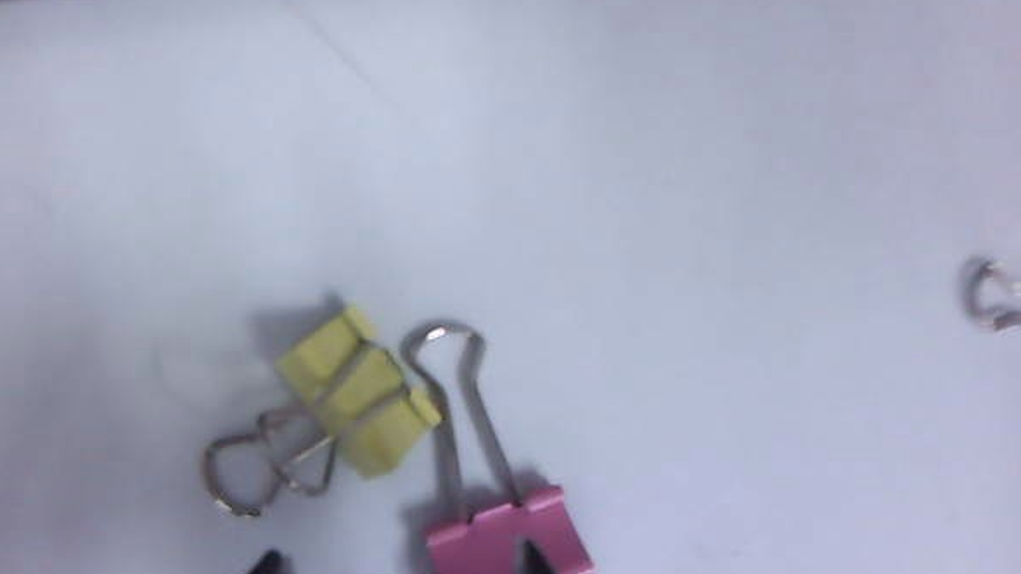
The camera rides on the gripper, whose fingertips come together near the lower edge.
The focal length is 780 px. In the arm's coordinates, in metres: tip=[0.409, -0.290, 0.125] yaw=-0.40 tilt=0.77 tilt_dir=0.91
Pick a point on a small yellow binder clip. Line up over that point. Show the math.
Small yellow binder clip: at (372, 417)
Spot straight below the gripper: (370, 534)
Error right in the image ≈ -0.001 m
Error up in the image ≈ 0.019 m
Image right, in the arm's axes = (cos(yaw), sin(yaw)) = (cos(-0.40), sin(-0.40)) = (0.921, -0.389)
Image up, in the arm's axes = (-sin(yaw), cos(yaw)) = (0.389, 0.921)
Move = error right · image right + error up · image up = -0.001 · (0.921, -0.389) + 0.019 · (0.389, 0.921) = (0.006, 0.018) m
New position = tip + move = (0.409, -0.290) + (0.006, 0.018) = (0.415, -0.272) m
Distance to move = √(0.006² + 0.018²) = 0.019 m
Lined up already (within 0.02 m)? 0.019 < 0.02, so yes
